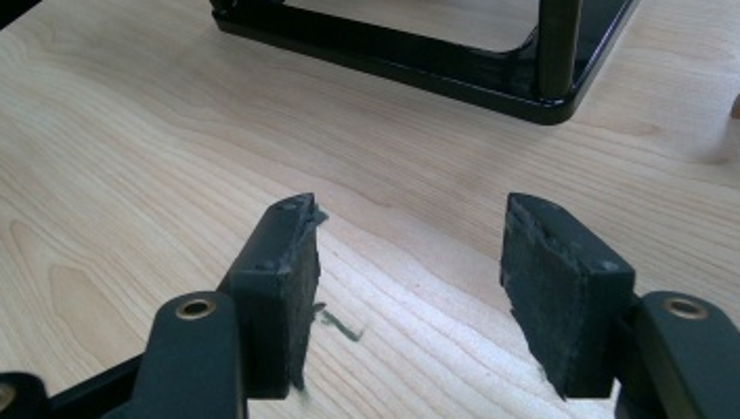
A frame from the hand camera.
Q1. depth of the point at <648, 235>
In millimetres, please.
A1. about 182 mm

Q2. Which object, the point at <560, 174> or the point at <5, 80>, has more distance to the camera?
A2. the point at <5, 80>

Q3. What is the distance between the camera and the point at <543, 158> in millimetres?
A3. about 214 mm

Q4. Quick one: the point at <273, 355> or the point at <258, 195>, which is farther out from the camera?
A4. the point at <258, 195>

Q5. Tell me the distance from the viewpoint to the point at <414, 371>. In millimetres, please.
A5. about 177 mm

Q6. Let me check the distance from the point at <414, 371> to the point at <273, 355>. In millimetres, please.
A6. about 116 mm

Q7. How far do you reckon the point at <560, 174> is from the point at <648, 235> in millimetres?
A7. about 44 mm

